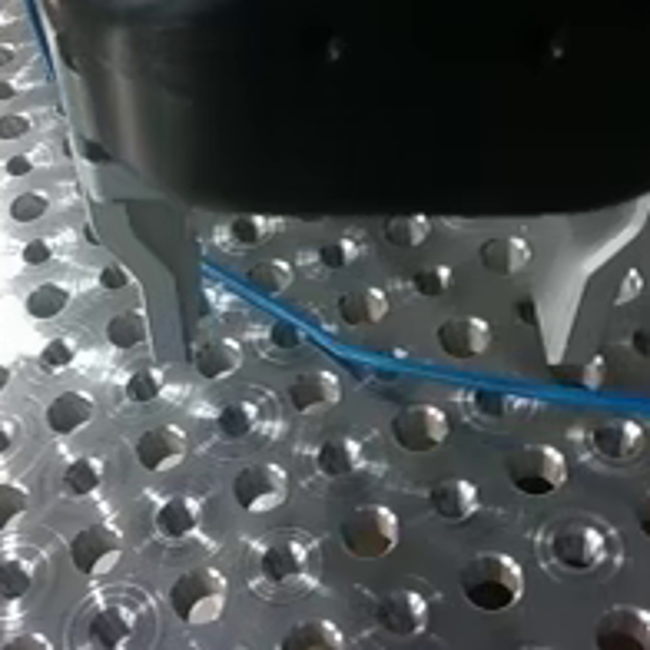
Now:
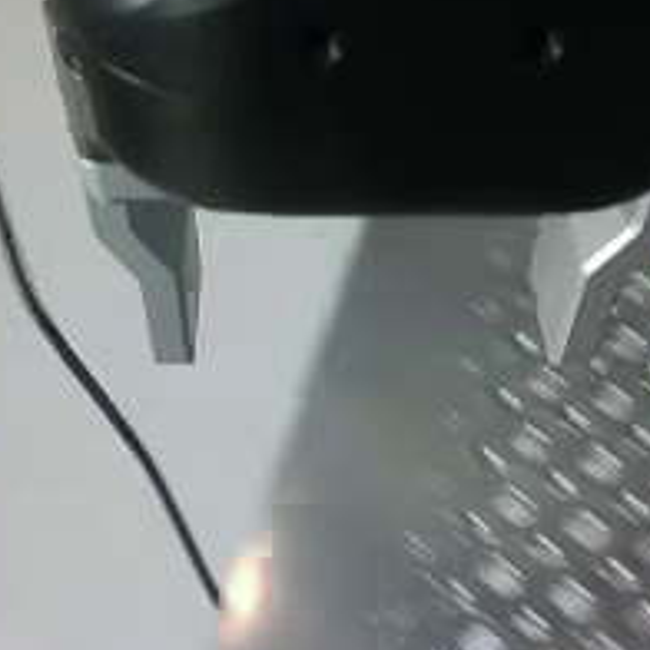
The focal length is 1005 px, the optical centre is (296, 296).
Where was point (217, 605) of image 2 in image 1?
out of view
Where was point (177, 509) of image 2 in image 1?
out of view
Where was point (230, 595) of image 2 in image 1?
out of view
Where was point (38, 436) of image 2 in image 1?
out of view
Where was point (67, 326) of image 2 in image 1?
out of view
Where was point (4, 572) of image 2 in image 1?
out of view
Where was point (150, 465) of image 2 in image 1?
out of view
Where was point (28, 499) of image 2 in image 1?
out of view
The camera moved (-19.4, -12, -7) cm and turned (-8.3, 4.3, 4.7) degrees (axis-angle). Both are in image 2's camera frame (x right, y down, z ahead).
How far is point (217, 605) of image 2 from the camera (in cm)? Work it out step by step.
In image 1: out of view, so can't triangulate
Depth ≈ 29.9 cm
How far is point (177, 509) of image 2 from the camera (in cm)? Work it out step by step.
In image 1: out of view, so can't triangulate
Depth ≈ 31.5 cm
